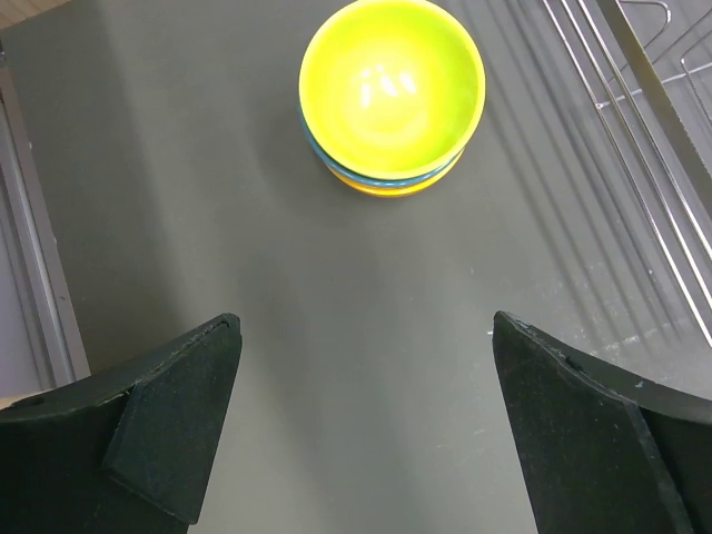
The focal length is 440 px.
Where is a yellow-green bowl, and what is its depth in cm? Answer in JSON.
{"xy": [392, 77], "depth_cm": 30.3}
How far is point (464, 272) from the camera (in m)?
0.34
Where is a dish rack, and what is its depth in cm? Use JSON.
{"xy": [639, 55], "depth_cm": 23.9}
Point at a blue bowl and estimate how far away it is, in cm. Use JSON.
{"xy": [389, 184], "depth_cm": 28.4}
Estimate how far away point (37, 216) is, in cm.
38.2
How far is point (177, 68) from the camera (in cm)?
38.9
